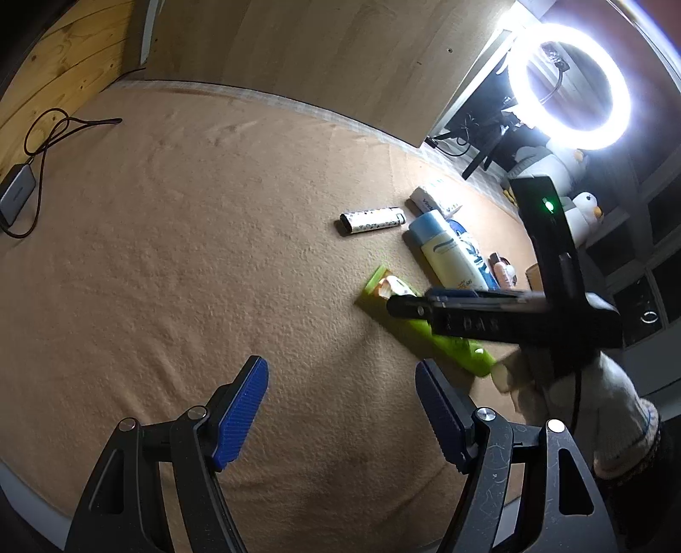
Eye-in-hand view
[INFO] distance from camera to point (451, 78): 34cm
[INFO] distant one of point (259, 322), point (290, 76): Point (290, 76)
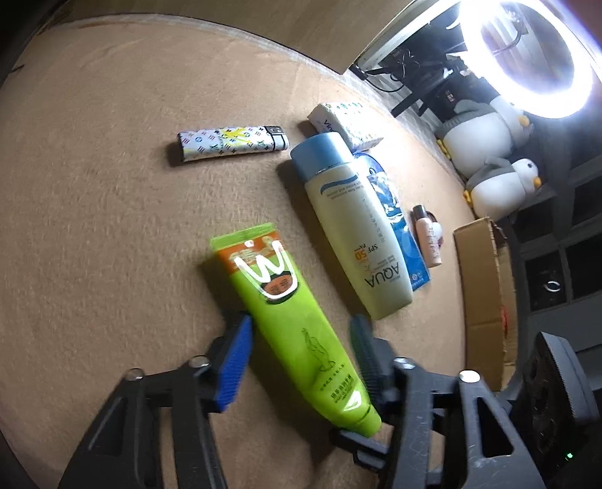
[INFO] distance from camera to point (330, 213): 17cm
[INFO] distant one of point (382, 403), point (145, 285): Point (145, 285)
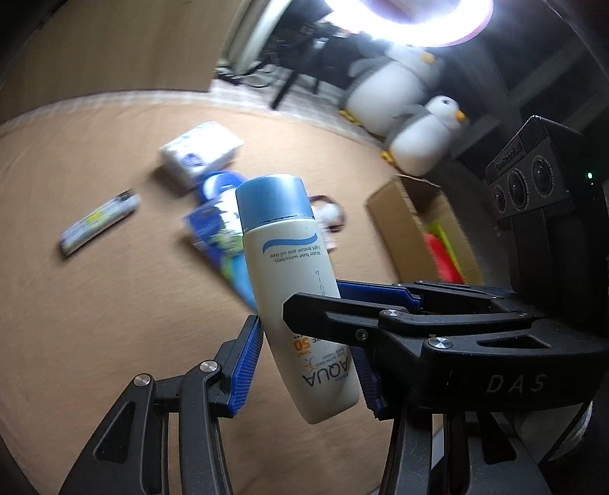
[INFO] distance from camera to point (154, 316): 17cm
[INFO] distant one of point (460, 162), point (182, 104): Point (460, 162)
